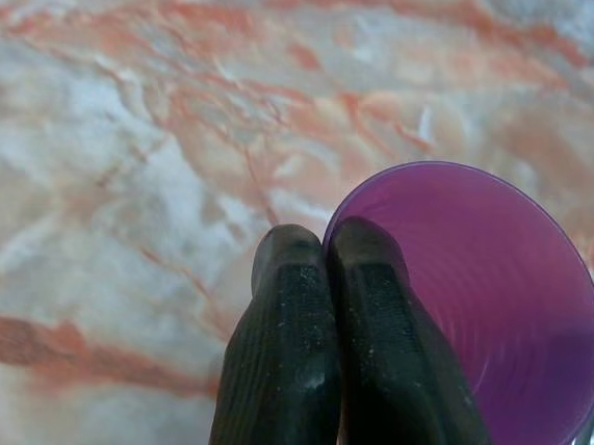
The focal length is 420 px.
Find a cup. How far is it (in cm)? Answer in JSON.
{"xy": [497, 275], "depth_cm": 12.9}
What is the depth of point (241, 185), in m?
0.218
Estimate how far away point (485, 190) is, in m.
0.119
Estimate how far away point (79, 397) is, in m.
0.153
